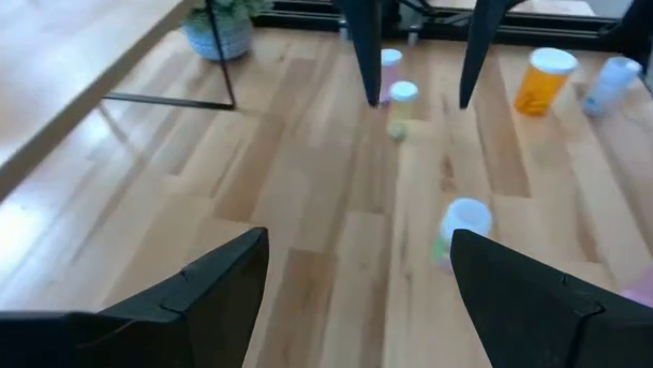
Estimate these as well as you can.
1. Where along the depth axis is the surface at (527, 186), counting from the camera?
A: 16 centimetres
B: 34 centimetres
B
2. What's the z-distance of the surface at (143, 93) from the camera?
A: 68 centimetres
B: 46 centimetres
B
3. Distance of the surface at (418, 9) relative to the surface at (54, 205)?
A: 81 centimetres
B: 53 centimetres
B
4. depth check: the surface at (415, 61) beyond the surface at (54, 205)?
A: Yes
B: No
A
5. Give me the depth of the surface at (325, 243).
A: 46 centimetres
B: 68 centimetres
C: 30 centimetres
C
